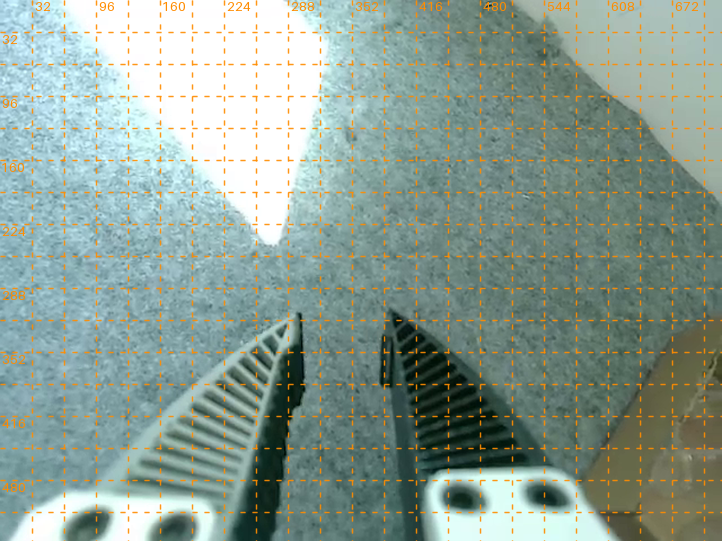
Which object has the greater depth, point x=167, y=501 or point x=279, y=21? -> point x=279, y=21
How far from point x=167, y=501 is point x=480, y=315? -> ~9.2 inches
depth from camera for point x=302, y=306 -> ~10.1 inches
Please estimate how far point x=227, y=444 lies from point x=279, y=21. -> ~11.9 inches
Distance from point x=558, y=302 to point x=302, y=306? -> ~6.2 inches
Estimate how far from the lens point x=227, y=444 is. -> ~3.6 inches
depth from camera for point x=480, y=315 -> ~11.3 inches
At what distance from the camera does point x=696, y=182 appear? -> ~15.2 inches
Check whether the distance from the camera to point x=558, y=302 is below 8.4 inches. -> no
